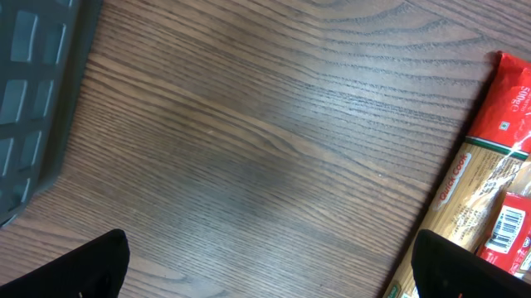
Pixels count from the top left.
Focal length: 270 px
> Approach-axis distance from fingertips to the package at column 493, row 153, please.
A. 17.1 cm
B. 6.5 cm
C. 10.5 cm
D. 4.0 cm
C
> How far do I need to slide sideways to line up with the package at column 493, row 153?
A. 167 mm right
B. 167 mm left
A
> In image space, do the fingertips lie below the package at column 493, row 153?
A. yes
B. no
A
